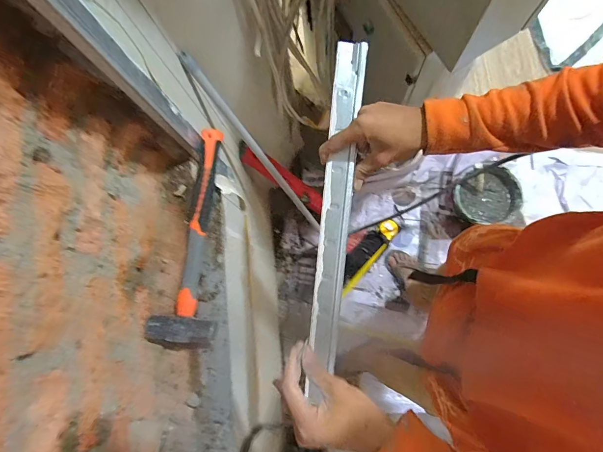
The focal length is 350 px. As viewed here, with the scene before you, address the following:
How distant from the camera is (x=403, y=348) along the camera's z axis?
1.333 m

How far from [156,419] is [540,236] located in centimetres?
62.9

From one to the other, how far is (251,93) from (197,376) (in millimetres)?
840

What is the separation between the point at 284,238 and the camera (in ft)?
4.636

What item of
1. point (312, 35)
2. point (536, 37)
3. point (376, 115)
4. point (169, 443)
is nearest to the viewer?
point (376, 115)

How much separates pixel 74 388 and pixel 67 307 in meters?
0.087

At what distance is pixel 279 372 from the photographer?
119.9 cm

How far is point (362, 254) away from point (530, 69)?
44.67 inches

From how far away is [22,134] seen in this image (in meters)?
0.386

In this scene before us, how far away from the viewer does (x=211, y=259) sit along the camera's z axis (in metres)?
0.627

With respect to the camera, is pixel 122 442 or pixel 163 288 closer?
pixel 122 442

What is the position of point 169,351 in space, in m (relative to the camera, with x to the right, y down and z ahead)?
(-0.216, 0.208, 0.605)

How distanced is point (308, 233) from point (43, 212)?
3.484 feet

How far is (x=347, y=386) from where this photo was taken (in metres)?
0.383

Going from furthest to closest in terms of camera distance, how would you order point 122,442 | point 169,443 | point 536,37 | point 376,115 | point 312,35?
point 536,37 > point 312,35 > point 169,443 > point 122,442 > point 376,115

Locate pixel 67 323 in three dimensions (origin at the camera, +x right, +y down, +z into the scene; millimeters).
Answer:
(-254, 107, 411)

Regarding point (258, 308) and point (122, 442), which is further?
point (258, 308)

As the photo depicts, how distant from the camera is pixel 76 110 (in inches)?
18.26

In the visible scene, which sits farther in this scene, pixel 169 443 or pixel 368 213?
pixel 368 213

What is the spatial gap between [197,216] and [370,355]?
101.3 cm

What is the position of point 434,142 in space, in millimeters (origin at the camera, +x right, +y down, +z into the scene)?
(163, -102, 414)

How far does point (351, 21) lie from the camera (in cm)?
85.7

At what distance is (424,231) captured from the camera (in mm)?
1384
